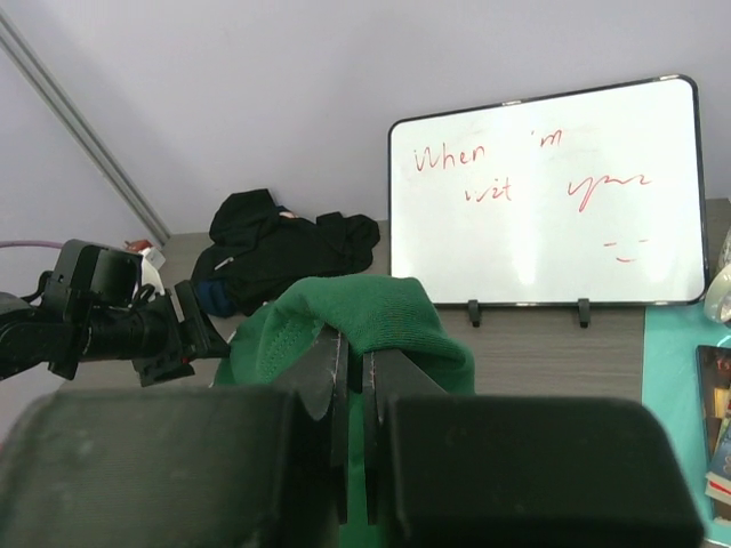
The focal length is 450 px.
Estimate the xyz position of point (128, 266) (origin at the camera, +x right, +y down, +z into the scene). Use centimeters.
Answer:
(-24.0, -0.7, 44.7)

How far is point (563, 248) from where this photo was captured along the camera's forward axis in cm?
60.8

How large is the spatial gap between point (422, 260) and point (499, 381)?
209 mm

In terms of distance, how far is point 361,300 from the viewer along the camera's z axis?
120 mm

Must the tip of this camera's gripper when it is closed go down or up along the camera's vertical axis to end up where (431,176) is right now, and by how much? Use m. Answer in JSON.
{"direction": "up", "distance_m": 0.167}

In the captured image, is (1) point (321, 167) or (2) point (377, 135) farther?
(1) point (321, 167)

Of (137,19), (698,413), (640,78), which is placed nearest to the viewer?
(698,413)

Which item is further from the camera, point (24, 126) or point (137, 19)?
point (24, 126)

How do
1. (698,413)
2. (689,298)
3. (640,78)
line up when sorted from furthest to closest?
(640,78) → (689,298) → (698,413)

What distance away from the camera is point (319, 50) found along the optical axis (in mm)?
662

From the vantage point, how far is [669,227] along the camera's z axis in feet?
1.847

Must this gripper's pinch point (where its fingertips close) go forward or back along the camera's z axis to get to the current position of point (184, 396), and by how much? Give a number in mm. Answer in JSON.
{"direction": "back", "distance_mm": 115}

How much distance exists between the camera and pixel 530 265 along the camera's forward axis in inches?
24.52

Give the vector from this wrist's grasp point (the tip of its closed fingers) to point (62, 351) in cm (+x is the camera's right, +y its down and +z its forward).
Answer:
(-27.2, 5.2, 24.9)

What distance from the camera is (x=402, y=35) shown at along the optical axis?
622mm

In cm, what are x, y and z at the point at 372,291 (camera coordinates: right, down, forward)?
(0.2, 0.5, 12.3)

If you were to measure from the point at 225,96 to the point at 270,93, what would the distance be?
0.277 feet

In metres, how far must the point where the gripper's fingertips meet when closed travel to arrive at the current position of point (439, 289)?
0.530

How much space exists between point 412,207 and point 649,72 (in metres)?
0.361

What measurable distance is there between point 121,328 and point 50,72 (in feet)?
2.030

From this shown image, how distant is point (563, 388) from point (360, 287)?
20.09 inches

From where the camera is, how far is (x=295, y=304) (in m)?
0.137

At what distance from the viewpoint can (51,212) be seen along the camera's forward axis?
0.819 m

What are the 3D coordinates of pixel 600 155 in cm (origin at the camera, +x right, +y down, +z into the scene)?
(31.4, -15.9, 59.9)

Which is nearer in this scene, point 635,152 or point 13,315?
point 13,315

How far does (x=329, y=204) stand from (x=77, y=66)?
1.644 feet

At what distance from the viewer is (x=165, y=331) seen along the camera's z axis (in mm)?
518
